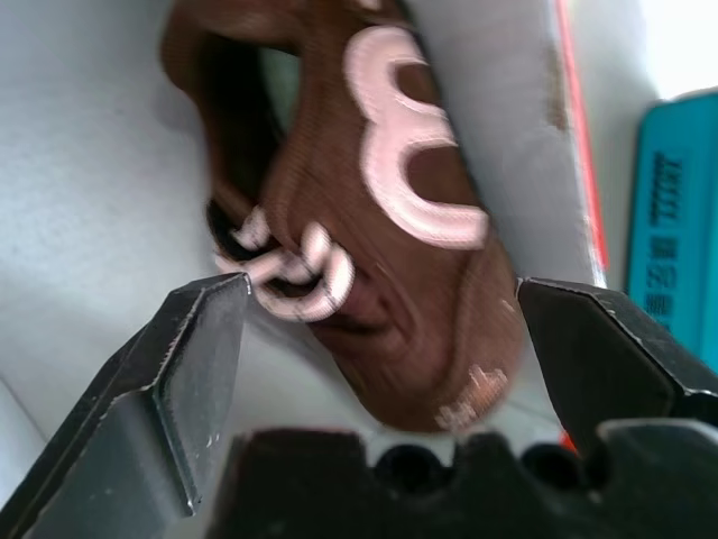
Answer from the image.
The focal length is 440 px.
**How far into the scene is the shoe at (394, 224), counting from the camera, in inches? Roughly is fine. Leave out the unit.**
5

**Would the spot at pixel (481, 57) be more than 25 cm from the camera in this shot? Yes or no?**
no

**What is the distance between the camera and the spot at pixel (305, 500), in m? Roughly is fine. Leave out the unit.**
0.04

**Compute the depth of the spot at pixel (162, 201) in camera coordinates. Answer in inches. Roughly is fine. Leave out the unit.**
5

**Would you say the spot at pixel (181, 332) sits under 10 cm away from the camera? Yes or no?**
yes

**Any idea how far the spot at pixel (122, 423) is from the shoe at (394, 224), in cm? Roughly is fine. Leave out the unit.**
8

